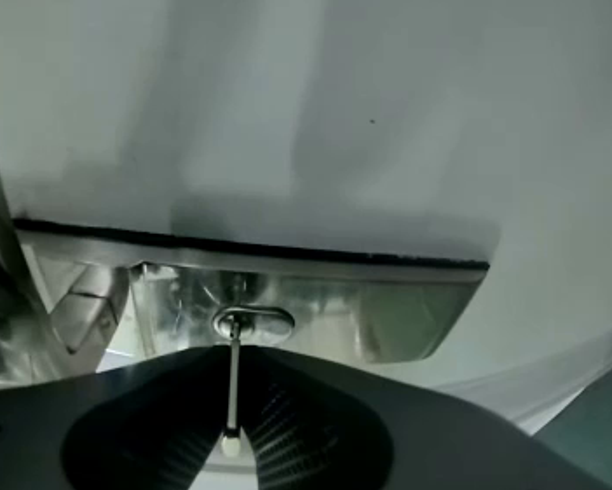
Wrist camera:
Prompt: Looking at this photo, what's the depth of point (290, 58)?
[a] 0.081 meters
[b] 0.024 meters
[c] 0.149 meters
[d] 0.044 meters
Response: [a]

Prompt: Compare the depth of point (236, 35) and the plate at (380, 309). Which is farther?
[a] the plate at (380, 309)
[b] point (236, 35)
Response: [a]

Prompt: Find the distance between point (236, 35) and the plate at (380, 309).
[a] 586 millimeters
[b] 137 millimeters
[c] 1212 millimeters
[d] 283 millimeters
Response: [b]

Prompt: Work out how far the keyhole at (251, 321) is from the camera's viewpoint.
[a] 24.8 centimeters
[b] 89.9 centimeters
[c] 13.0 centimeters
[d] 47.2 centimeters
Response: [c]

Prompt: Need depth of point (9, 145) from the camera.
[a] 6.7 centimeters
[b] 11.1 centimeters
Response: [a]

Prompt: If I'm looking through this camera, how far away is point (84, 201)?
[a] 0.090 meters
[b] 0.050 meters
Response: [a]

